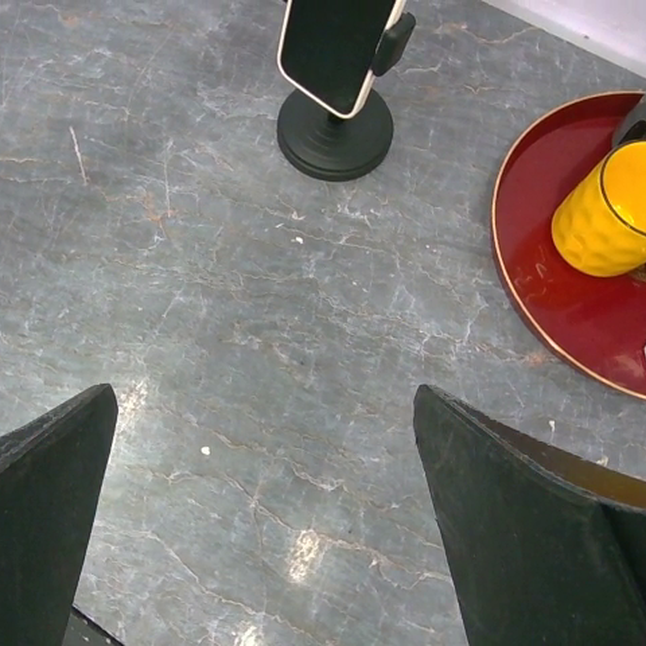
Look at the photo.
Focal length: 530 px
Sideways adjustment for the phone @ [333, 49] (metres)? Leave out the unit. Positive means right. +0.047
Distance from the jaw tips to the phone @ [333, 49] along the approach axis (metres)? Leave out the unit. 0.294
